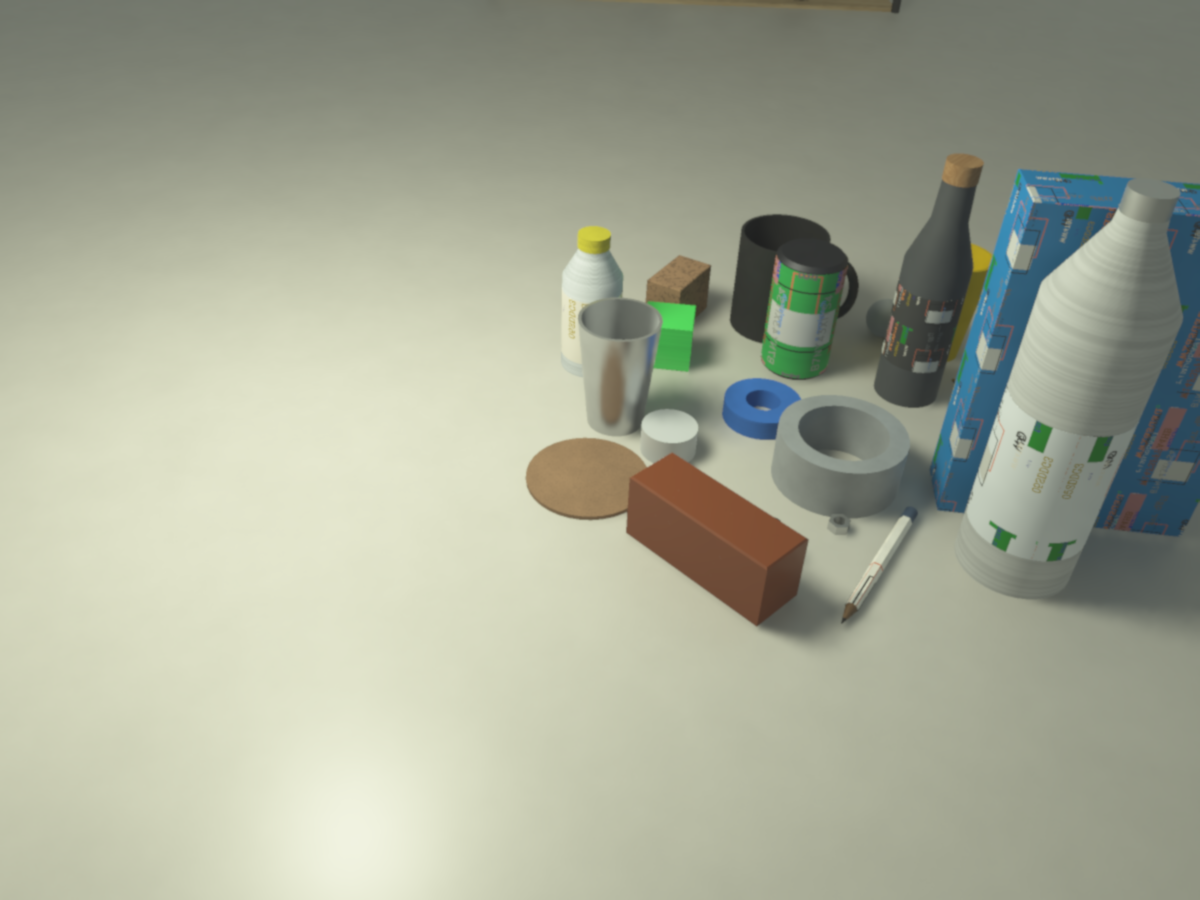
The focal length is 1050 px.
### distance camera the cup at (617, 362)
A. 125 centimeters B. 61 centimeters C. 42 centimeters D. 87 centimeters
D

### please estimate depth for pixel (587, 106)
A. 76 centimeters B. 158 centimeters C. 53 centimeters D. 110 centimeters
B

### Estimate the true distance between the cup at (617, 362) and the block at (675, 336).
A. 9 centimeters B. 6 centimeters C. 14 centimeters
C

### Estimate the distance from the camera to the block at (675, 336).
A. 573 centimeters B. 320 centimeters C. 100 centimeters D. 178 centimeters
C

